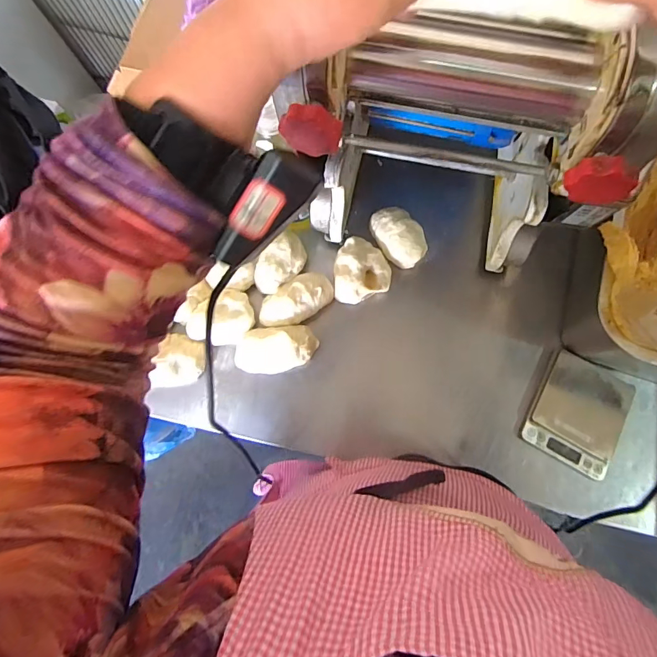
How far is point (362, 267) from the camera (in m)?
0.571
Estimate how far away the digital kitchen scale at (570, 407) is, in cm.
53.2
